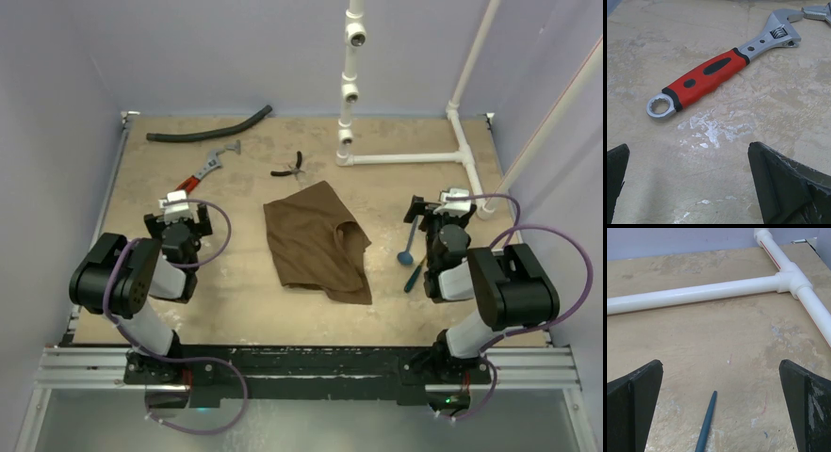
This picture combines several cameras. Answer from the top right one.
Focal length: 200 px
How close are the fingertips to the red-handled wrench at (x=708, y=77), distance-wise? Answer: Around 10.2 cm, I'd say.
